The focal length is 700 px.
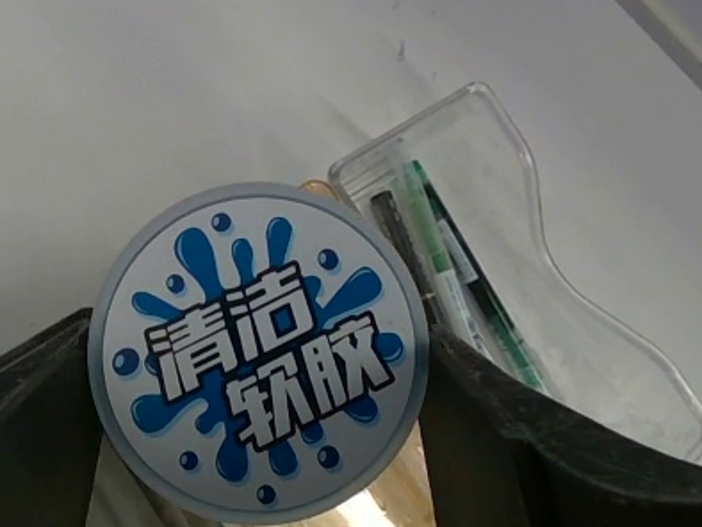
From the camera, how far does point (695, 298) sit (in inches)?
14.31

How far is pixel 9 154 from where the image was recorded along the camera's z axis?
248 millimetres

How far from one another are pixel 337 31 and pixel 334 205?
0.691ft

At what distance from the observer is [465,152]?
329mm

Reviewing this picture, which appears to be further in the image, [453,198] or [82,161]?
[453,198]

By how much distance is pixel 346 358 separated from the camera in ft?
0.41

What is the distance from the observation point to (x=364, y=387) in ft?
0.41

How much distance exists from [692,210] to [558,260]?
0.10 meters

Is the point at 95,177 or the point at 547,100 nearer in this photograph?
the point at 95,177

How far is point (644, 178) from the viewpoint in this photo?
371 mm

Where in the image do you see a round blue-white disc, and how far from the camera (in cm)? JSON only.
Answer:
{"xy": [259, 346], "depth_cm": 12.4}

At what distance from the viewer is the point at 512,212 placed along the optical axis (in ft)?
1.09

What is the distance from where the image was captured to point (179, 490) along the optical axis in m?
0.12

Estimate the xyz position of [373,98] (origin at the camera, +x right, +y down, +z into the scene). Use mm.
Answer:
(10, -74, 317)

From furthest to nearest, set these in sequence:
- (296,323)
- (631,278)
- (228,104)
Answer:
(631,278) → (228,104) → (296,323)

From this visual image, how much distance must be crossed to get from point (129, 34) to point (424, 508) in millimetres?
225

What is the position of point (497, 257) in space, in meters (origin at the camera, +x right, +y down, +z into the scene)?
(0.065, -0.003, 0.321)

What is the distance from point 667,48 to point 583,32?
65mm
